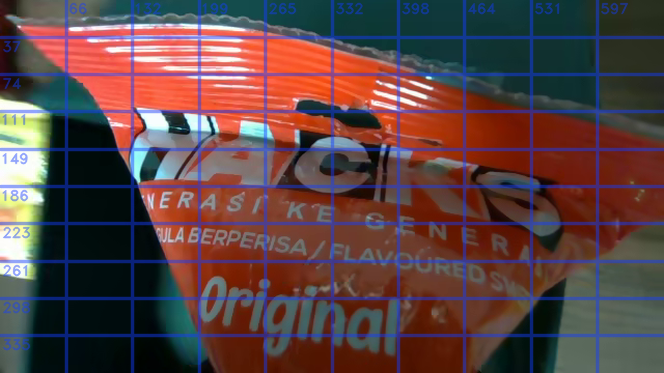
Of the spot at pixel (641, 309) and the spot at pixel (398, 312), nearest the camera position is the spot at pixel (398, 312).
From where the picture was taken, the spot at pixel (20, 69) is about 24.5 centimetres away.
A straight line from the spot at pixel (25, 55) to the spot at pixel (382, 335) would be 32.0 centimetres long.
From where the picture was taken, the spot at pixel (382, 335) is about 6.6 centimetres away.
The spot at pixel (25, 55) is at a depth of 24.6 centimetres.
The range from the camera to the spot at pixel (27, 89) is 24.3 centimetres.
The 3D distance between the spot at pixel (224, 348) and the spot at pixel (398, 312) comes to 3.4 centimetres.
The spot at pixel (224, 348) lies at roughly 6.3 centimetres from the camera.
